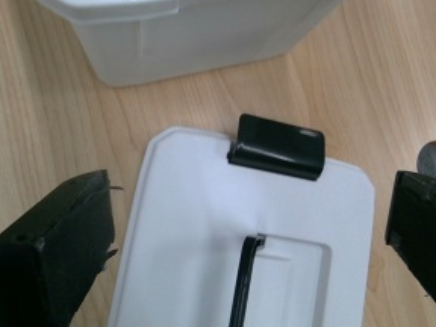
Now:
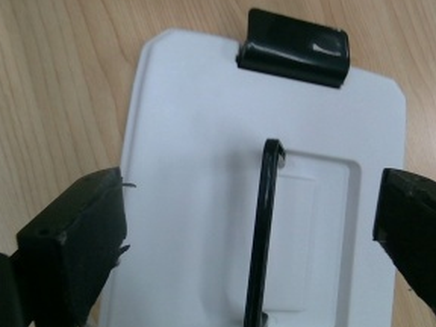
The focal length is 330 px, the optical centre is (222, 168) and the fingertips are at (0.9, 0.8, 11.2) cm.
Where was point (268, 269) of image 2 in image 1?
out of view
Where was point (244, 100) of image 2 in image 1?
[232, 191]
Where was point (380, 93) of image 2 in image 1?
[352, 185]
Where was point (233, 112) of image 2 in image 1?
[222, 202]
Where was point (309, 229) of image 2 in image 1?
[283, 302]
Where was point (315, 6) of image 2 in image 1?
[301, 101]
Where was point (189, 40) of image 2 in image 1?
[189, 138]
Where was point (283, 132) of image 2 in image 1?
[264, 218]
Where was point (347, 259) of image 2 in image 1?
out of view
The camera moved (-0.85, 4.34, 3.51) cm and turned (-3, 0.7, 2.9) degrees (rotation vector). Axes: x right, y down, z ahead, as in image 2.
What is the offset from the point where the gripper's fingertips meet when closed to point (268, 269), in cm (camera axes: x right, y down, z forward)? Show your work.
Same point in image 1: out of view, so can't triangulate
Depth ≈ 19.4 cm
Right of the camera = (x - centre x) * depth / focal length = (268 - 222) * 19.4 / 330 = 2.7 cm
Down from the camera = (y - centre y) * depth / focal length = (269 - 168) * 19.4 / 330 = 5.9 cm
Offset = (right, down, depth) - fingertips = (2.7, 5.9, 19.4) - (0.9, 0.8, 11.2) = (1.8, 5.1, 8.2) cm
Would closing now pinch that exact spot? no
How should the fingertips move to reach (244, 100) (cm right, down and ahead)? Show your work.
Same point in image 1: (232, 191)
Lens distortion: small
Corrected for the turn = (232, 191) rotated by (3, -0.7, -2.9) degrees = (229, 173)
Parallax in y = 173 - 100 = 73 px
Pixels from centre = 173 - 168 = 5 px
Depth = (focal length * move down - pixels from centre * move ahead) / parallax = (330 * 4.34 - 5 * 3.51) / 73 = (1432.2 - 17.55) / 73 = 1414.65 / 73 = 19.4 cm
Right of the camera = (x - centre x) * depth / focal length = (244 - 222) * 19.4 / 330 = 1.3 cm
Down from the camera = (y - centre y) * depth / focal length = (100 - 168) * 19.4 / 330 = -4.0 cm
Offset = (right, down, depth) - fingertips = (1.3, -4.0, 19.4) - (0.9, 0.8, 11.2) = (0.4, -4.8, 8.2) cm
Would closing now pinch that exact spot? no
